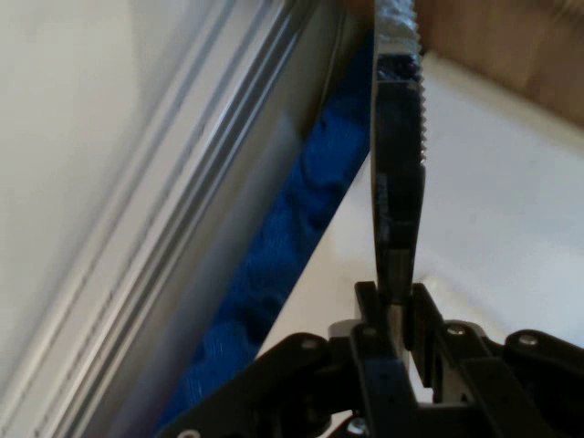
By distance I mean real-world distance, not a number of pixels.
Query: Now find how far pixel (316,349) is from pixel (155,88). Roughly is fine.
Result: They're about 0.40 m apart.
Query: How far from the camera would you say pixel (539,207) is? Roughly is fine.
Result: Roughly 0.38 m.
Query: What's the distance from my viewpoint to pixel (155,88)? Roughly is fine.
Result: Close to 0.49 m.
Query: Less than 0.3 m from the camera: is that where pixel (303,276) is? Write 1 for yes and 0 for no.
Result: 0
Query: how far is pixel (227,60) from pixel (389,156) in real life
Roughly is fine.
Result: Roughly 0.36 m in a straight line.
